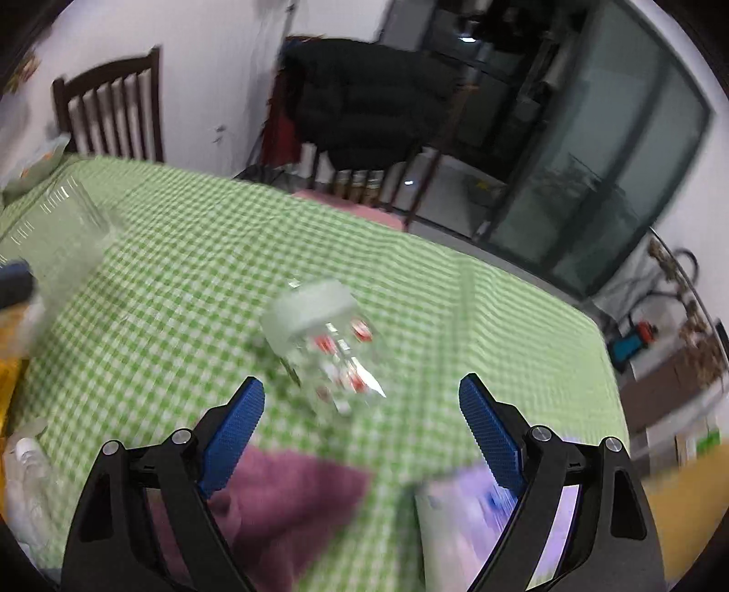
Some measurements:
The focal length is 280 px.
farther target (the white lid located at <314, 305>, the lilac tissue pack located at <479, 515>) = The white lid.
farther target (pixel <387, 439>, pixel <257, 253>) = Pixel <257, 253>.
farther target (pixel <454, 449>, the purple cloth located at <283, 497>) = Pixel <454, 449>.
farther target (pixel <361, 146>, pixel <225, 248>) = Pixel <361, 146>.
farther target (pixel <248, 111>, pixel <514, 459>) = Pixel <248, 111>.
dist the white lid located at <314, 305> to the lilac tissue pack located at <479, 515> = 15.9 centimeters.
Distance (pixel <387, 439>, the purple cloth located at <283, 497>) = 8.7 centimeters.
